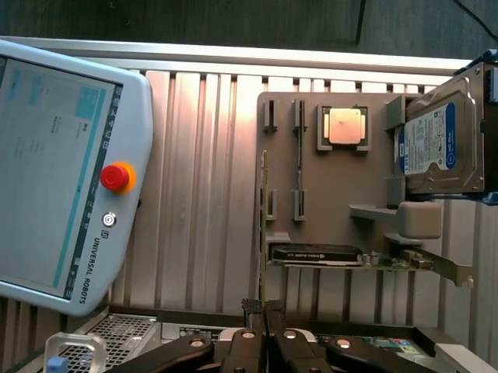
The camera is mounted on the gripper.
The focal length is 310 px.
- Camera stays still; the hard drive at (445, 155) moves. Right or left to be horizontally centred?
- Left.
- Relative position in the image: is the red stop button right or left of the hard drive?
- Left.
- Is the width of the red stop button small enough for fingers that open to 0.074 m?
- Yes.
